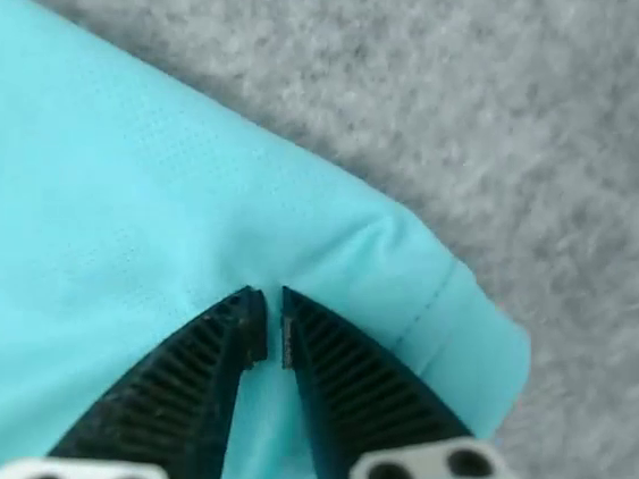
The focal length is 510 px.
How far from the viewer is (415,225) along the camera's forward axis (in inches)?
4.47

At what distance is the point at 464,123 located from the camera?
112mm

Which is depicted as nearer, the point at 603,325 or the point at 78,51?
the point at 78,51

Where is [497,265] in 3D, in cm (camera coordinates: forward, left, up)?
(12.4, -4.2, -0.6)

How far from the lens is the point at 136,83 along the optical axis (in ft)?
0.335

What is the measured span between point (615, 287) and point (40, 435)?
0.143 meters

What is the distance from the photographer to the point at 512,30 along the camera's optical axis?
0.349 feet

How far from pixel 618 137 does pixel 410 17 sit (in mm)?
54

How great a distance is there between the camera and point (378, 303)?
0.387ft

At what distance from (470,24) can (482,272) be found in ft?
0.183

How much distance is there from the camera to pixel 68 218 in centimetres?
11.0

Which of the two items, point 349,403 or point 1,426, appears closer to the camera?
point 349,403

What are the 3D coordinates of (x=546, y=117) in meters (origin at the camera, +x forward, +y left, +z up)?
(0.113, -0.049, 0.026)

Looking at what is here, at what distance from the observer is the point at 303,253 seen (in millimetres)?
115

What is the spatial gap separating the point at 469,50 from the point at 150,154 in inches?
2.73

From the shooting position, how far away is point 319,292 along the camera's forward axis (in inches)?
4.64

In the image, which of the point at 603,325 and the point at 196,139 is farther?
the point at 603,325

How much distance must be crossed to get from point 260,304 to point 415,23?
0.223 feet

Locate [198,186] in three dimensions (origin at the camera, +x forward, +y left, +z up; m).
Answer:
(0.108, 0.026, 0.011)

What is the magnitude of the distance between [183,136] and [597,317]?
0.109 meters

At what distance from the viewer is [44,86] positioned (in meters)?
0.101
